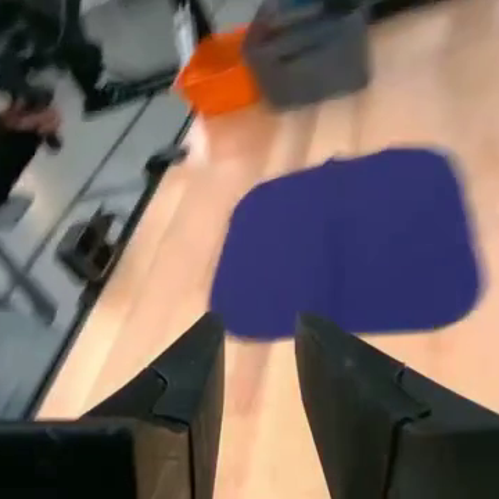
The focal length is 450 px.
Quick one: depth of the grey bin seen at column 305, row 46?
approximately 18.1 inches
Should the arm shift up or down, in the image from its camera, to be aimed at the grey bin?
up
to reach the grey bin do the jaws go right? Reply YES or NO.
YES
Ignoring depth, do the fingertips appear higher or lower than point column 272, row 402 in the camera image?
higher
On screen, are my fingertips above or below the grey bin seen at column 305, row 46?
below
